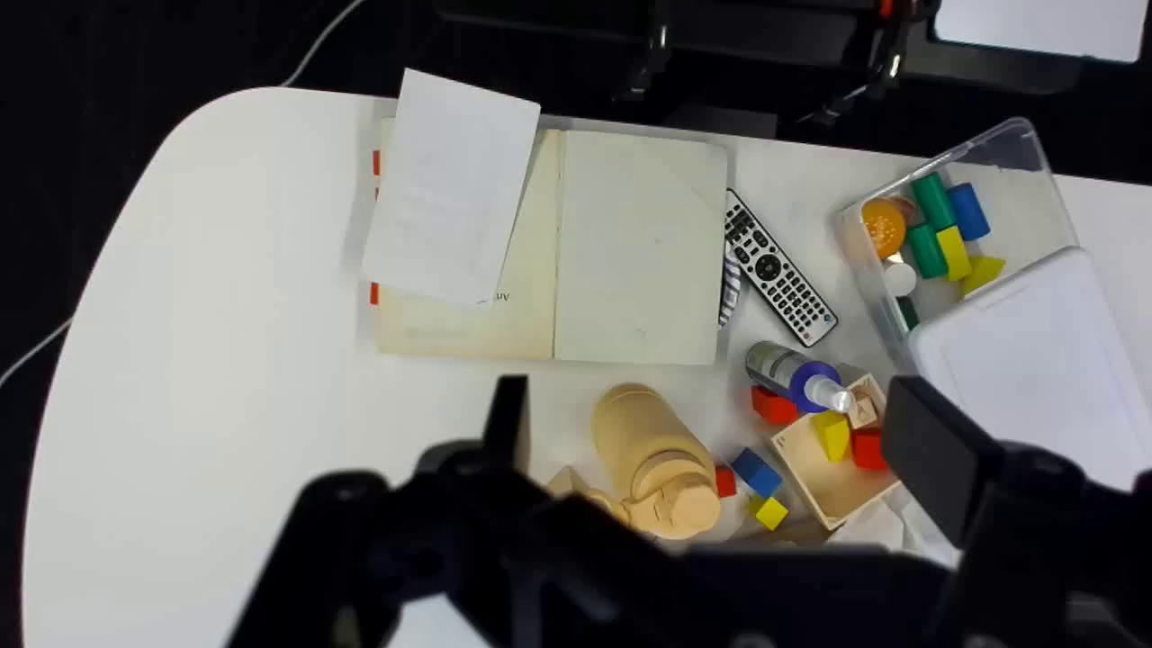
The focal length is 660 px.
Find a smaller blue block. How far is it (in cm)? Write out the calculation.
Position in the image: (761, 478)
Edges: (738, 456), (775, 490)
Span in pixels = sqrt((775 - 738)^2 + (490 - 456)^2) = 50 px
Actual span: about 5.7 cm
Distance = focal length * actual span / span in pixels = 660 * 5.7 / 50 = 75.2 cm
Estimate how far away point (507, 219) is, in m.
0.682
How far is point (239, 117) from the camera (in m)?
0.686
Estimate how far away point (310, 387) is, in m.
0.730
